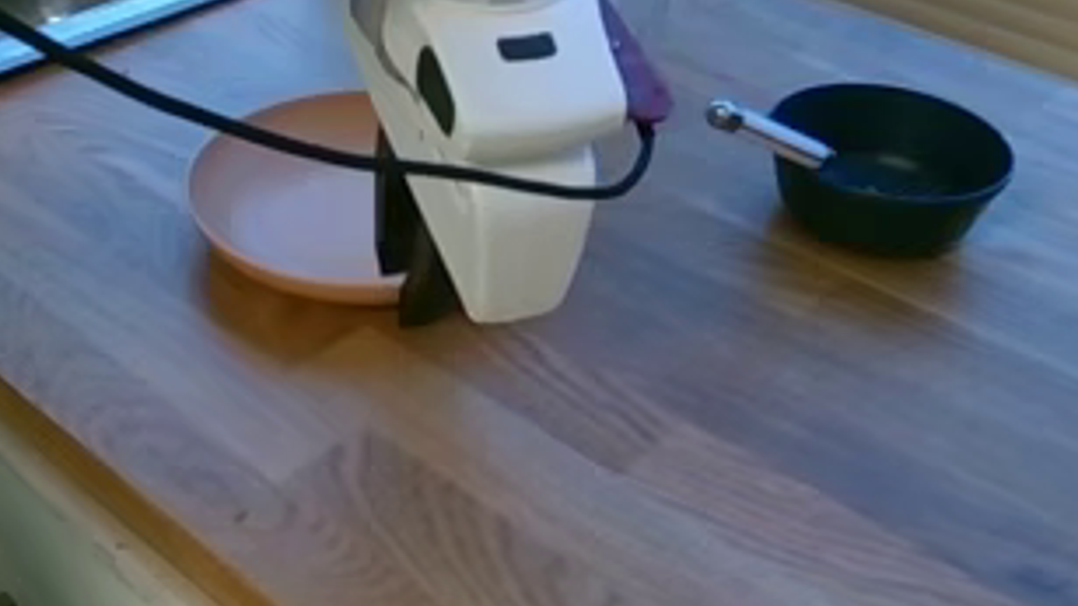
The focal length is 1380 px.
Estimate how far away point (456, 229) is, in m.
0.523
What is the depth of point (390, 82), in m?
0.581
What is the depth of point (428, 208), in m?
0.552
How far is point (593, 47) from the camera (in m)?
0.490
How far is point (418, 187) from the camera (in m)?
0.562
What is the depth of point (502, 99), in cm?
47.1
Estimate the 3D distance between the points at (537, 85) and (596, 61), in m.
0.026
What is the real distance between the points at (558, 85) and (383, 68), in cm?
12.7
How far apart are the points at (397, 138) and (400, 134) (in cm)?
0.6
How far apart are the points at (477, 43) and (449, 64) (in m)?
0.014
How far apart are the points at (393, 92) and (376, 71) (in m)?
0.024
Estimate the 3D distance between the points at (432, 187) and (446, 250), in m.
0.026
